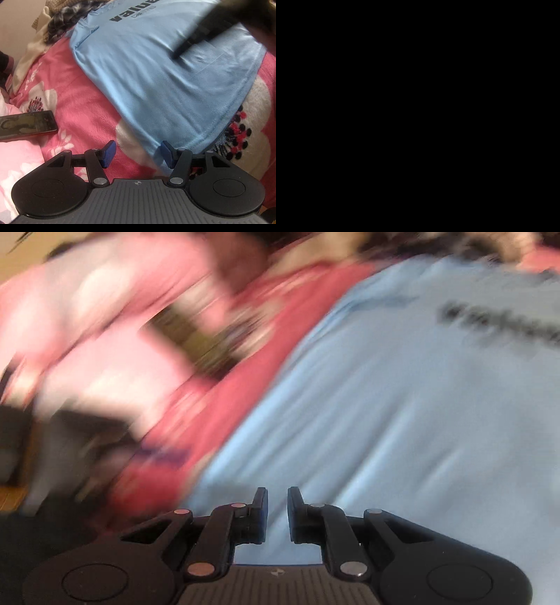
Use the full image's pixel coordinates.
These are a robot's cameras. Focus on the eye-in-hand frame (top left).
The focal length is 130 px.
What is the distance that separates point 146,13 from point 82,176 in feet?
1.23

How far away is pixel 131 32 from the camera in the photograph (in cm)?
24.0

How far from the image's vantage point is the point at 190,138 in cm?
15.0

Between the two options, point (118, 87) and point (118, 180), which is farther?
point (118, 87)

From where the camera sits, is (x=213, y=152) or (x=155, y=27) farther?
(x=155, y=27)

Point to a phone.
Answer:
(26, 124)

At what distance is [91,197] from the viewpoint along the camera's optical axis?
0.05 m

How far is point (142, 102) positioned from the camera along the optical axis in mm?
175

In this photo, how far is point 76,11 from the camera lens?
13.23 inches

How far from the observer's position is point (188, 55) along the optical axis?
181 millimetres

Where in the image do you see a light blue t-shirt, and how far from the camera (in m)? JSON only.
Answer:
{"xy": [155, 77], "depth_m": 0.184}

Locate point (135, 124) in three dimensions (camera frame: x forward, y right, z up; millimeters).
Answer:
(167, -5, -15)

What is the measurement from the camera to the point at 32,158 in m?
0.16

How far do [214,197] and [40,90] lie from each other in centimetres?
39.5

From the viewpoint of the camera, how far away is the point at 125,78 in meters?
0.20

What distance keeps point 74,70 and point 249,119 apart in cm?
33.7

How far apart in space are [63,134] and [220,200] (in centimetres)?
24.1

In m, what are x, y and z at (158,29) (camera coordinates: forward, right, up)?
(0.221, 0.040, 0.169)

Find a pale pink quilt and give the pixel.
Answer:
(15, 163)

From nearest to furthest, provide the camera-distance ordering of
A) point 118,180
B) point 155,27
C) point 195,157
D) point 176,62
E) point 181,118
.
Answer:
point 118,180
point 195,157
point 181,118
point 176,62
point 155,27
